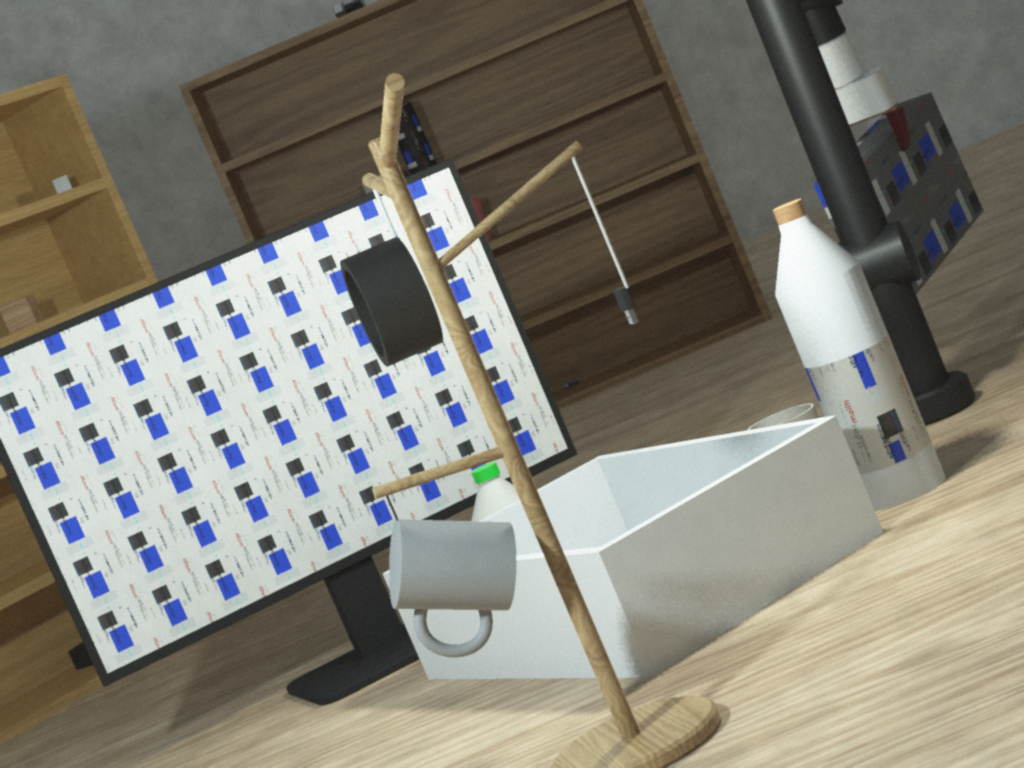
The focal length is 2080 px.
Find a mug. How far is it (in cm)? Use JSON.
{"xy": [452, 574], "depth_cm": 154.6}
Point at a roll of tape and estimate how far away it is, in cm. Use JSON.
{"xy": [392, 301], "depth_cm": 161.7}
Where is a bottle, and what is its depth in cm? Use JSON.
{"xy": [852, 362], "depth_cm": 201.5}
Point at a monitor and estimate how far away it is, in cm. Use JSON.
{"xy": [259, 438], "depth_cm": 227.6}
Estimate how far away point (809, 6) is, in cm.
262.6
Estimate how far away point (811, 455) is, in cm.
192.5
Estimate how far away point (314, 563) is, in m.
2.292
